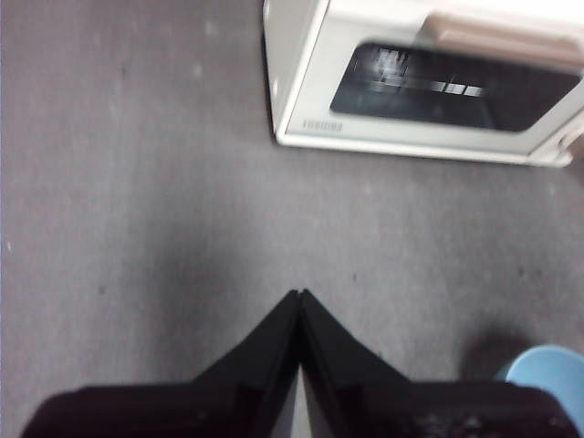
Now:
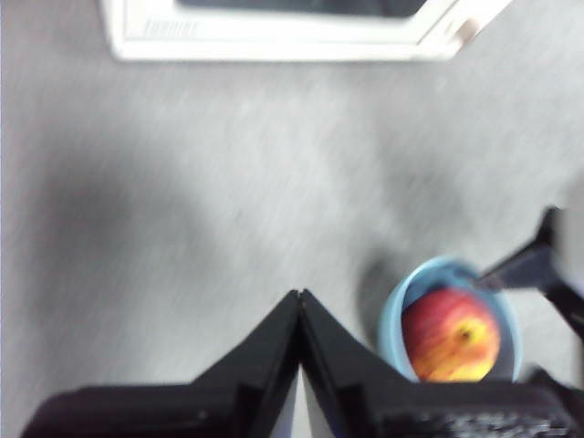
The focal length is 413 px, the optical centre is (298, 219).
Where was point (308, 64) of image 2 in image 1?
[425, 161]
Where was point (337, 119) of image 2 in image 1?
[448, 208]
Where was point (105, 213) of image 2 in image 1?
[250, 257]
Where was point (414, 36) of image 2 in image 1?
[526, 147]
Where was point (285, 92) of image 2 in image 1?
[403, 181]
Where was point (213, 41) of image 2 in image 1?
[352, 135]
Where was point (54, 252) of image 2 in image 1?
[209, 280]
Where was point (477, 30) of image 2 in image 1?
out of view
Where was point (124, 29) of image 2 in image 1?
[289, 122]
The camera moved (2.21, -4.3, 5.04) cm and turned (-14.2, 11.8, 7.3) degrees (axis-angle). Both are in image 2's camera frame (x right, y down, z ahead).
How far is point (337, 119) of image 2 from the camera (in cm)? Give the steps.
In image 1: (448, 208)
Lens distortion: small
With the camera's turn undone = (448, 208) rotated by (14.2, -11.8, -7.3) degrees = (352, 92)
Shift in y = 92 - 119 = -27 px
Pixels from centre = 92 - 219 = -127 px
Depth = (focal length * move down - pixels from centre * move ahead) / shift = (413 * (-4.3) - (-127) * 5.04) / (-27) = (-1775.9 - (-640.08)) / (-27) = -1135.82 / (-27) = 42.1 cm
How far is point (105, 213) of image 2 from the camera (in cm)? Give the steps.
In image 1: (250, 257)
Lens distortion: small
With the camera's turn undone = (250, 257) rotated by (14.2, -11.8, -7.3) degrees = (158, 165)
Shift in x = 158 - 105 = 53 px
Pixels from centre = 158 - 298 = -140 px
Depth = (focal length * move right - pixels from centre * move ahead) / shift = (413 * 2.21 - (-140) * 5.04) / 53 = (912.73 - (-705.6)) / 53 = 1618.33 / 53 = 30.5 cm
